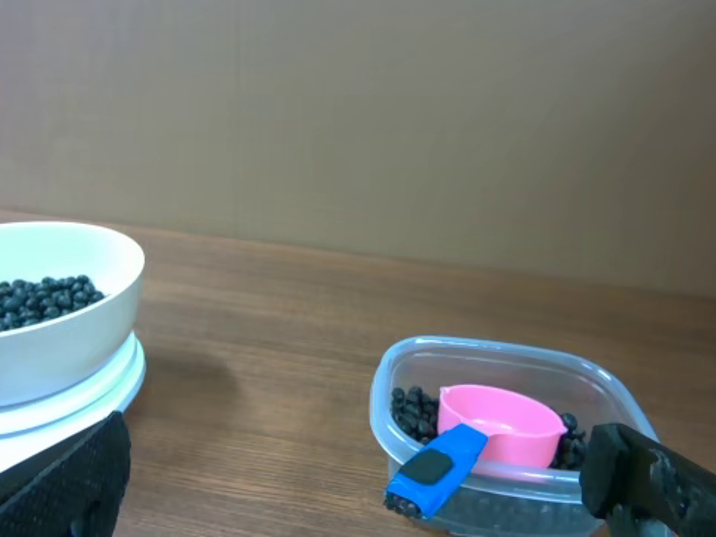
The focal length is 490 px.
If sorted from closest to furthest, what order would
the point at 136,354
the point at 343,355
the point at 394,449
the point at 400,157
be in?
the point at 394,449
the point at 136,354
the point at 343,355
the point at 400,157

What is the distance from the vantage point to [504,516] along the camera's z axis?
9.75 inches

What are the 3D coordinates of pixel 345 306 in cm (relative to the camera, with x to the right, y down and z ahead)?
(-1.3, 4.0, 51.4)

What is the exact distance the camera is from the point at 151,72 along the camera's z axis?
57.7 cm

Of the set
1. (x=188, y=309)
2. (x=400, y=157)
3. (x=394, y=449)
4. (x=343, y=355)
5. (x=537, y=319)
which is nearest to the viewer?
(x=394, y=449)

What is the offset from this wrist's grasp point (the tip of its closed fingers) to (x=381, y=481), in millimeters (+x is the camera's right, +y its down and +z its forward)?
(14, 104, 221)

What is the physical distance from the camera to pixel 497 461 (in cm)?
24.2

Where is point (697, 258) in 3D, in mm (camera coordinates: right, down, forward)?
(430, -12, 601)

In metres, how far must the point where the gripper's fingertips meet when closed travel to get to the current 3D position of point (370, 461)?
0.253

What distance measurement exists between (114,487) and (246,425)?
0.891ft

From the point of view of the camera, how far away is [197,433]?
1.108 ft

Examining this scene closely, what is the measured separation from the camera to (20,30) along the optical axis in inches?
22.55

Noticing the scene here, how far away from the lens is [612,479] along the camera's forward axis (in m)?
0.089

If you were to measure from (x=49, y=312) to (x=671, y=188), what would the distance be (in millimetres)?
650

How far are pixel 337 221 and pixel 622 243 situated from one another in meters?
0.363

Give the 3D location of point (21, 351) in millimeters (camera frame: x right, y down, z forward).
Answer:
(-182, 45, 261)

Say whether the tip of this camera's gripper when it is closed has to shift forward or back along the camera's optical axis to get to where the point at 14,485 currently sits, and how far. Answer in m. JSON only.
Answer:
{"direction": "back", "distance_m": 0.028}

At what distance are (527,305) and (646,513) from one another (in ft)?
1.632

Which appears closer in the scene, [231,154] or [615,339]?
[615,339]

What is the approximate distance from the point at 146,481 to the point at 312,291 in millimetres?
273

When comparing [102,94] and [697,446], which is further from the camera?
[102,94]

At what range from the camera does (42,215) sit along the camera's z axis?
26.09 inches

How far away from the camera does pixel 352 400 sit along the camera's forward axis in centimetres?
38.3

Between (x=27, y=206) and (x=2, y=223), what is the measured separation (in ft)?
0.153

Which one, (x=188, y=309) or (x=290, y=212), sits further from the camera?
(x=290, y=212)

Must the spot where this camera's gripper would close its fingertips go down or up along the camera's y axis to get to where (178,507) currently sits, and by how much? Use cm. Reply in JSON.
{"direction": "down", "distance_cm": 10.7}

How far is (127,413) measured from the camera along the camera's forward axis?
0.348 meters
